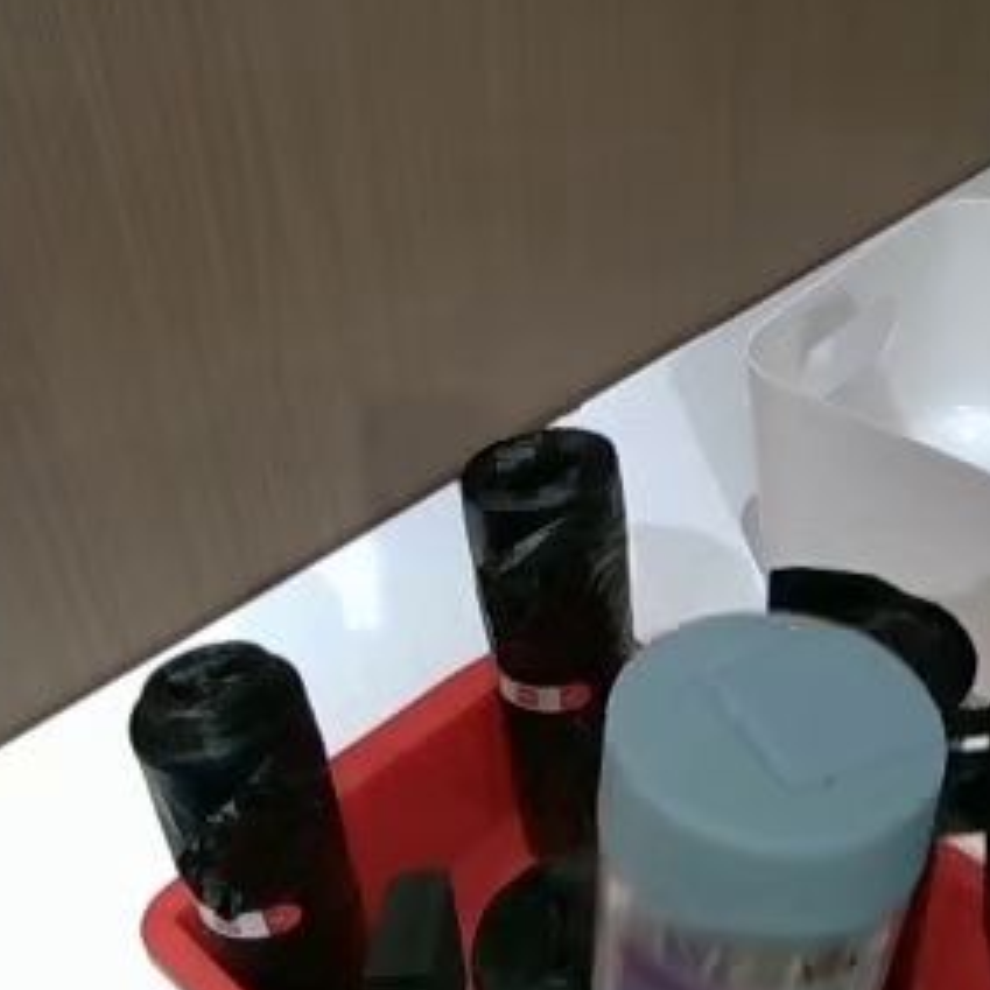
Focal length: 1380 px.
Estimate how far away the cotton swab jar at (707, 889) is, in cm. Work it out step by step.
True span: about 4.0 cm
Opposite edges: (599, 880), (906, 906)
Span in the image = sqrt((906 - 599)^2 + (906 - 880)^2) = 308 px
Depth = focal length * true span / span in the image = 1380 * 4.0 / 308 = 17.9 cm
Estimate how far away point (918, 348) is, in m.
0.67
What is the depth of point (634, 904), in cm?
17.9
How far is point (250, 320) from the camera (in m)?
0.54
